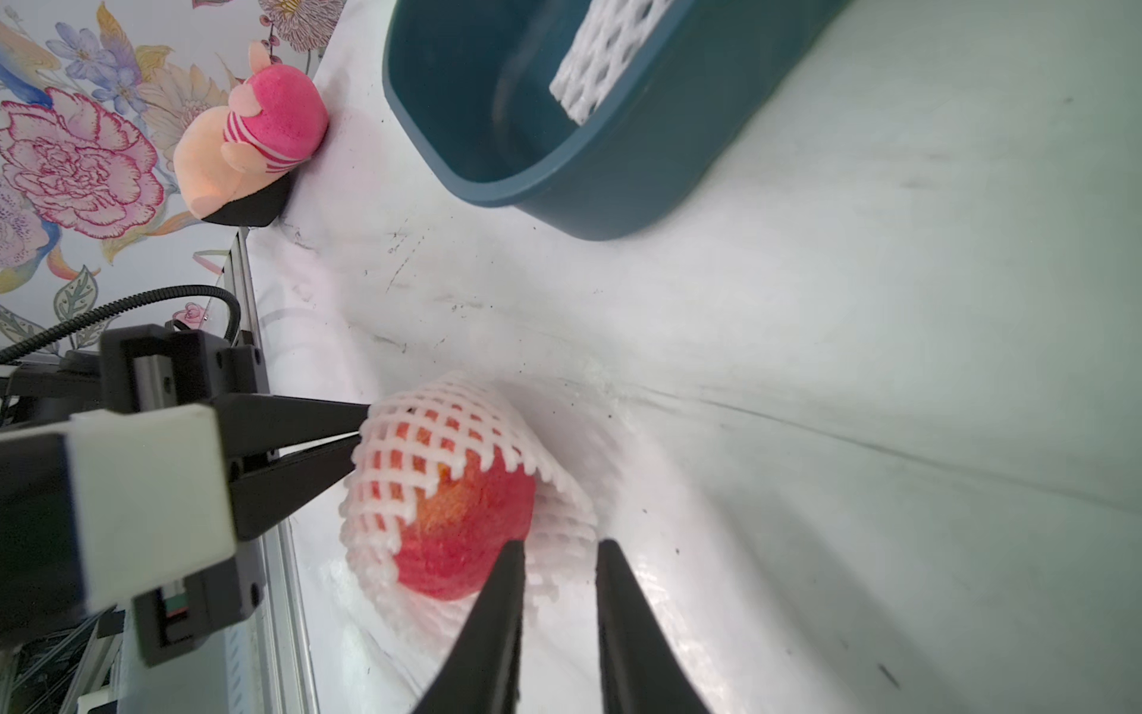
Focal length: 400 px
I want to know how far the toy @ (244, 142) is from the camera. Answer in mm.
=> Around 379 millimeters.
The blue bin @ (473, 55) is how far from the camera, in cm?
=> Estimated at 20.5 centimeters.
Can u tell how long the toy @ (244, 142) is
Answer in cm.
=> That's around 17.4 centimeters.
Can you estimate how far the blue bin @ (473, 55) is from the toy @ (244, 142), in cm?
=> Best guess: 31.1 centimeters.
